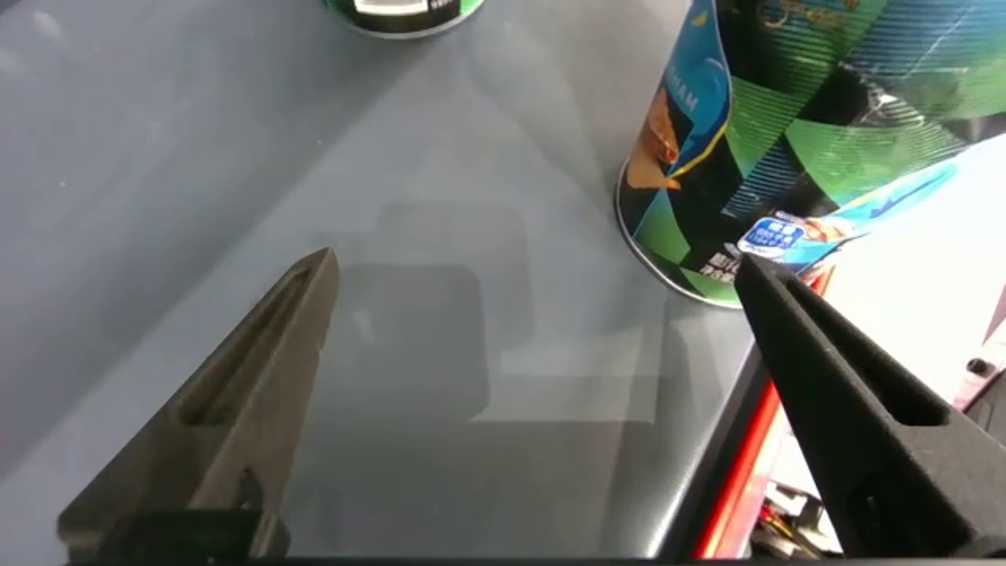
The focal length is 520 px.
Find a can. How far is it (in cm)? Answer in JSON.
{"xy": [826, 101], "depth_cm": 9.3}
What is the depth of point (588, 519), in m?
0.124
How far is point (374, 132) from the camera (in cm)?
17.2
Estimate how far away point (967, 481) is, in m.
0.072
